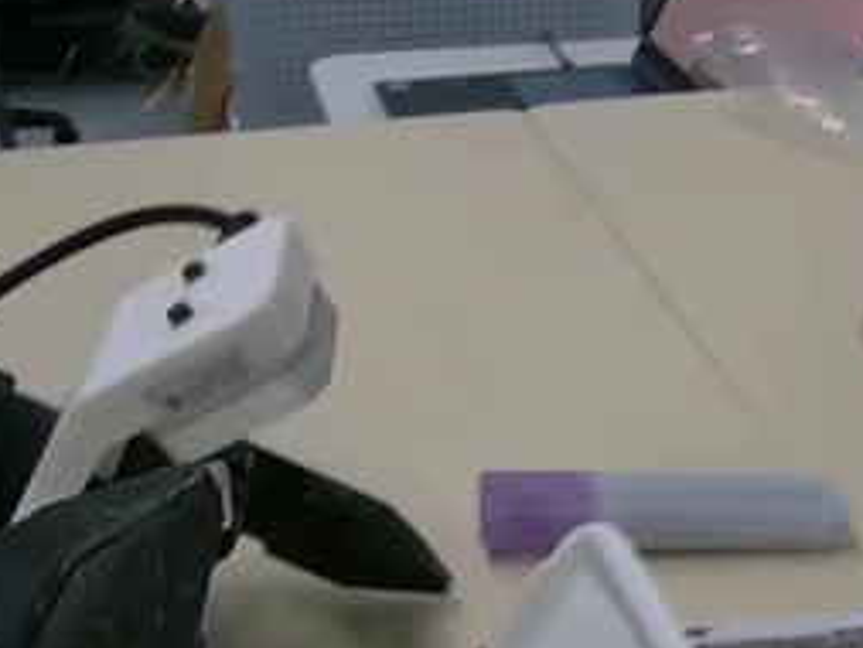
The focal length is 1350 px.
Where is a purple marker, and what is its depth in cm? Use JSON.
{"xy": [527, 509], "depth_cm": 40.4}
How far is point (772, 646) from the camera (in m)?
0.367
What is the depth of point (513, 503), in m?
0.406
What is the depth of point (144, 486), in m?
0.094
